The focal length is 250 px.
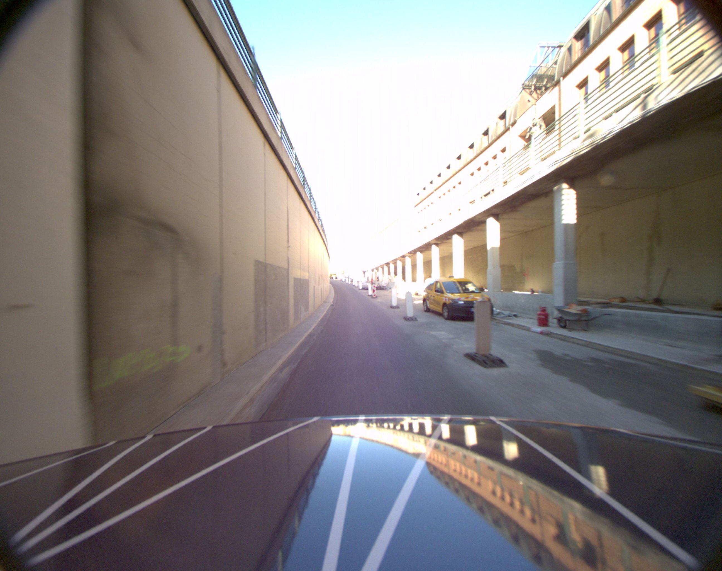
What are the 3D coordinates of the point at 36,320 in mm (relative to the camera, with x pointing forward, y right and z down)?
(1713, -2203, 218)

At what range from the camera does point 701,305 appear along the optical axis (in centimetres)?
840

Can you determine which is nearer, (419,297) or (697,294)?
(697,294)

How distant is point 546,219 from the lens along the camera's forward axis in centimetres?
1320

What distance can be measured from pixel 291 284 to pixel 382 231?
71.8 m

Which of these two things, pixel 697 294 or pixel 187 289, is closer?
pixel 187 289

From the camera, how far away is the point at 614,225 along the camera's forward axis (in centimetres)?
1112

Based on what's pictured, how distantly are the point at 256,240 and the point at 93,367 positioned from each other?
383 cm

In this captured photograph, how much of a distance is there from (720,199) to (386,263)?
32391 mm

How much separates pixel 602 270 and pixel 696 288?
10.9 feet

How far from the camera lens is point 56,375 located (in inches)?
71.6

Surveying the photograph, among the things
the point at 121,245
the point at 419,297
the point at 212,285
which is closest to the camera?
the point at 121,245

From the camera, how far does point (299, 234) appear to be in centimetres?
987

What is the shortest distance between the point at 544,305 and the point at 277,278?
906 centimetres

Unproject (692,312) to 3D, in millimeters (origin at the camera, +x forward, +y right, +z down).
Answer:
(8267, 10778, 777)

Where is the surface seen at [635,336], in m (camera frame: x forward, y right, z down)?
(6.10, 6.56, 1.15)

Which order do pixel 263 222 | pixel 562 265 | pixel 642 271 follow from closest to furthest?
1. pixel 263 222
2. pixel 562 265
3. pixel 642 271

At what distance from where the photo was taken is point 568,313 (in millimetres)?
7632

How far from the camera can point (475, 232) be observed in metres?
16.8

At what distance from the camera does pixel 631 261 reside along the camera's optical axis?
1047 centimetres

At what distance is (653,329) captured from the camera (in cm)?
570

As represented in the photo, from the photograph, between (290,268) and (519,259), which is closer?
(290,268)

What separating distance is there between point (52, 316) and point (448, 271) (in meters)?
30.0
